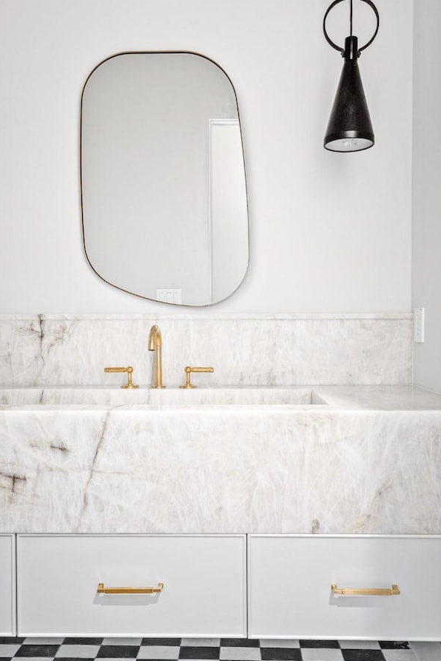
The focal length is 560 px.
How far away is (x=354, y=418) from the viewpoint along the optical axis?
1.39 m

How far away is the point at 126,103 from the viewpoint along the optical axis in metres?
2.00

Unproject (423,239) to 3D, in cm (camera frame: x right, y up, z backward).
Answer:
(68, 30, -188)

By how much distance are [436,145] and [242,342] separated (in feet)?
2.96

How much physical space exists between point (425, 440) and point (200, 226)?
3.46 ft

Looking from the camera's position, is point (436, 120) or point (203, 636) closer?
point (203, 636)

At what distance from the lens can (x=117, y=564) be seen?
144 centimetres

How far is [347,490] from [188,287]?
926 mm

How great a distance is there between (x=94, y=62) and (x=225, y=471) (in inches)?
60.3

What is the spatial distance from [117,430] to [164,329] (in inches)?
26.0

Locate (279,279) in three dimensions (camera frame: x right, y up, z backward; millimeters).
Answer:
(212, 183, -2033)

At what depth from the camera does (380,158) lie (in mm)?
2007

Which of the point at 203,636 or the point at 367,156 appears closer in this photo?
the point at 203,636

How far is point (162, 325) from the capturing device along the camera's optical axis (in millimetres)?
2010

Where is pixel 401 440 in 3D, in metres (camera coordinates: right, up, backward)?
(0.44, -0.27, -1.38)

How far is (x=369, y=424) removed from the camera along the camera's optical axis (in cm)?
138

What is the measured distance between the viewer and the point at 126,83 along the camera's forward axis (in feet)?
6.57

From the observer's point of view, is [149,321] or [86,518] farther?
[149,321]

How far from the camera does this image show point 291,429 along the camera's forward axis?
1390mm

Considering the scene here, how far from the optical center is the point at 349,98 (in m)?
1.72

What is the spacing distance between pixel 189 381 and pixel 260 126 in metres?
0.95
